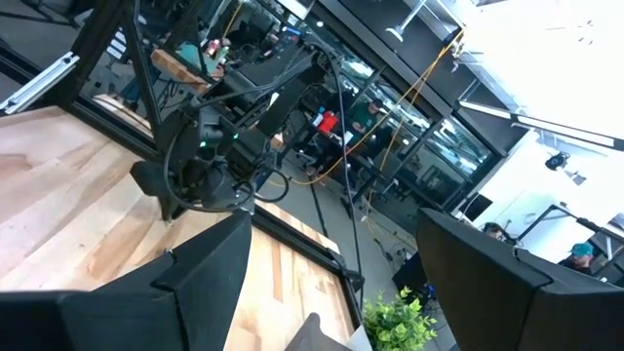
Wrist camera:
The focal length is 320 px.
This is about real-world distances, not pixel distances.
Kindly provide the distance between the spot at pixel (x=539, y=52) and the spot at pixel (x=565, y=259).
2222 millimetres
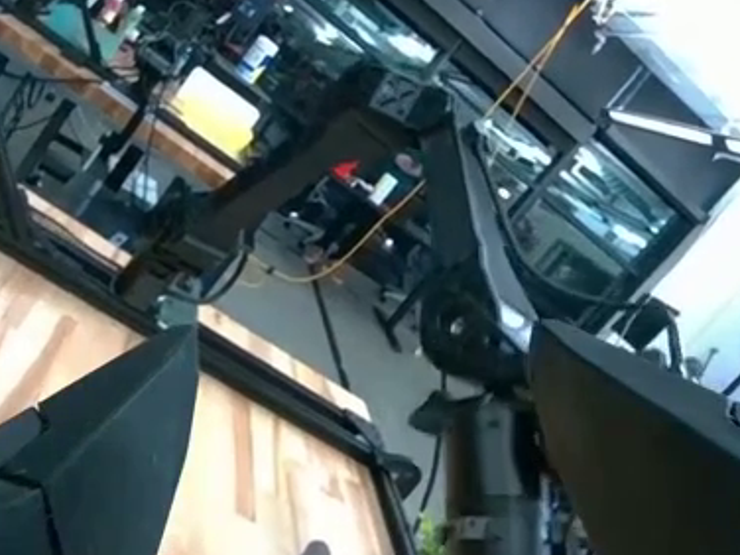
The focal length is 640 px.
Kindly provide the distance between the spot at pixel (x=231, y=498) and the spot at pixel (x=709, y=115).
4762 millimetres
